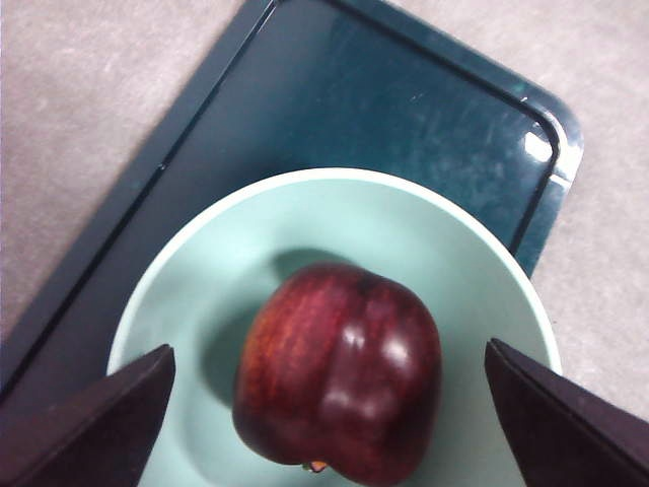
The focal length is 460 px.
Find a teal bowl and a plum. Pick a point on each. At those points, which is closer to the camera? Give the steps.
Teal bowl: pixel (304, 218), depth ≈ 16.3 cm
Plum: pixel (340, 375), depth ≈ 13.1 cm
Compare the depths: 13.1 < 16.3
Closer: plum
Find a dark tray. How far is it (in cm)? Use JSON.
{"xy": [355, 92], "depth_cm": 20.7}
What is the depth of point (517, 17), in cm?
22.9
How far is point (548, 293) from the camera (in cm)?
19.9
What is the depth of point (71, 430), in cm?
8.2
